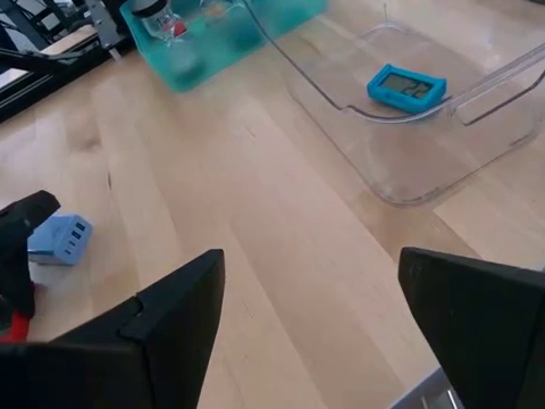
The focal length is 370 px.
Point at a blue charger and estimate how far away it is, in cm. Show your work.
Pixel: (58, 240)
Edge pixels: (60, 216), (60, 264)
Size in the image = 264 − 216 = 48 px
Physical size ≈ 4.9 cm
Depth = focal length × physical size / size in the image = 370 × 4.9 / 48 = 37.8 cm
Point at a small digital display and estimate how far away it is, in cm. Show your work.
Pixel: (401, 84)
Edge pixels: (384, 80), (427, 91)
Size in the image = √((427 − 384)² + (91 − 80)²) = 44 px
Physical size ≈ 4.2 cm
Depth = focal length × physical size / size in the image = 370 × 4.2 / 44 = 35.3 cm
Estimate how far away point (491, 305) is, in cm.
6.9
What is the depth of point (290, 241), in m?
0.306
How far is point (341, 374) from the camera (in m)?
0.238
